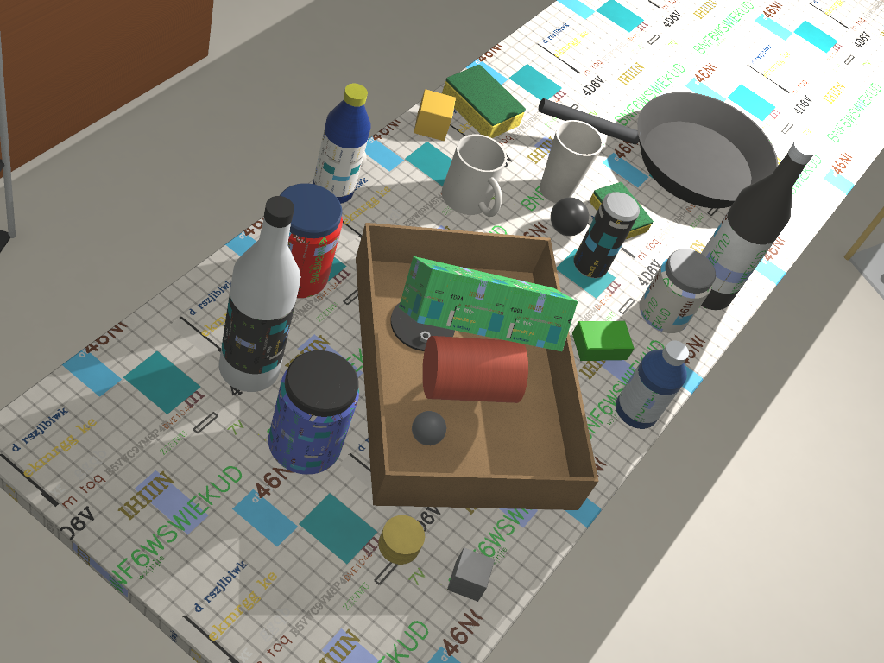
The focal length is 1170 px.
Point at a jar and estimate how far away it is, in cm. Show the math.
Pixel: (313, 412)
Edge pixels: (276, 403), (351, 421)
Size in pixels = sqrt((351 - 276)^2 + (421 - 403)^2) = 77 px
True size: about 8.6 cm
Distance from the camera = focal length * true size / size in pixels = 1170 * 8.6 / 77 = 130.7 cm
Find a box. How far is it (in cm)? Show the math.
Pixel: (487, 305)
Edge pixels: (405, 287), (570, 324)
Size in pixels = sqrt((570 - 405)^2 + (324 - 287)^2) = 169 px
True size: about 21.4 cm
Distance from the camera = focal length * true size / size in pixels = 1170 * 21.4 / 169 = 148.2 cm
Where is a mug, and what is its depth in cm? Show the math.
Pixel: (475, 369)
Edge pixels: (422, 366), (527, 371)
Size in pixels = sqrt((527 - 422)^2 + (371 - 366)^2) = 105 px
True size: about 13.1 cm
Distance from the camera = focal length * true size / size in pixels = 1170 * 13.1 / 105 = 146.0 cm
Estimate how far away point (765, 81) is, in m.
2.074
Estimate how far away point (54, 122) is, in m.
2.455
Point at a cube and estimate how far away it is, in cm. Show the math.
Pixel: (470, 574)
Edge pixels: (463, 595), (479, 554)
Size in pixels = sqrt((479 - 463)^2 + (595 - 554)^2) = 44 px
True size: about 5.0 cm
Distance from the camera = focal length * true size / size in pixels = 1170 * 5.0 / 44 = 133.0 cm
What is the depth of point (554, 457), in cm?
148.6
